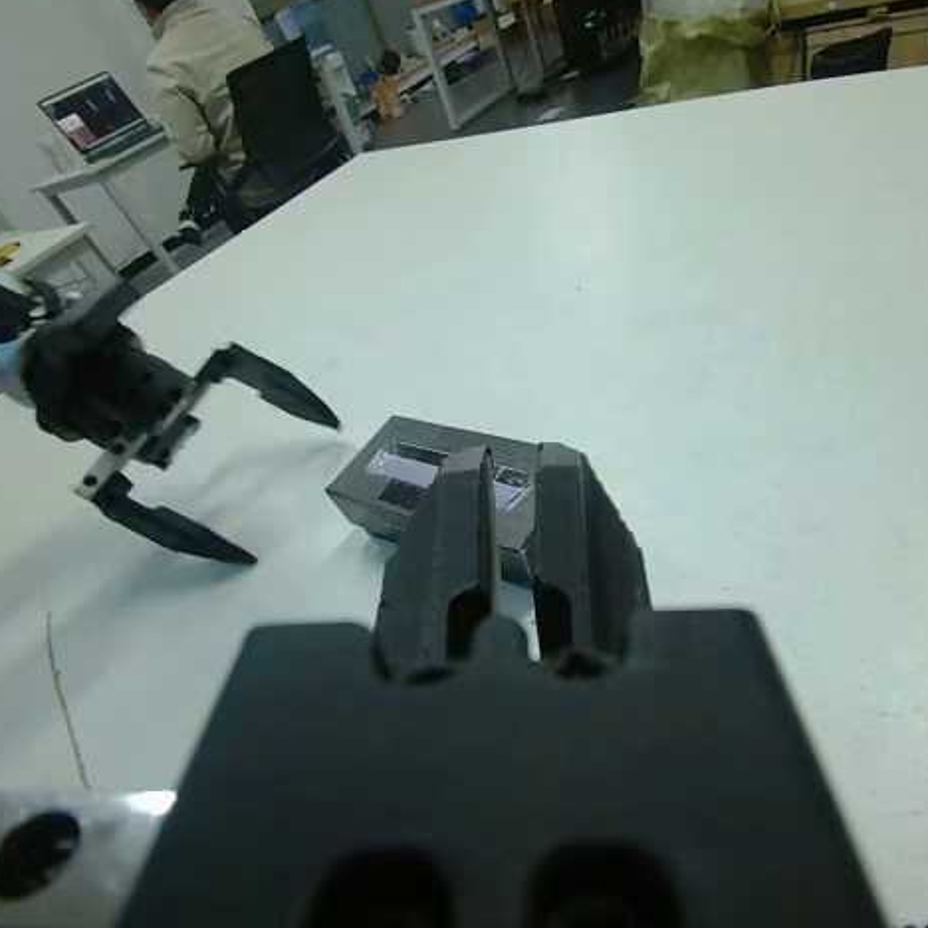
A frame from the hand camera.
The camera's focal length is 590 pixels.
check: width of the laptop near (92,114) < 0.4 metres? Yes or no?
yes
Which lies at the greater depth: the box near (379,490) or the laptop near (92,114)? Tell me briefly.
Farther: the laptop
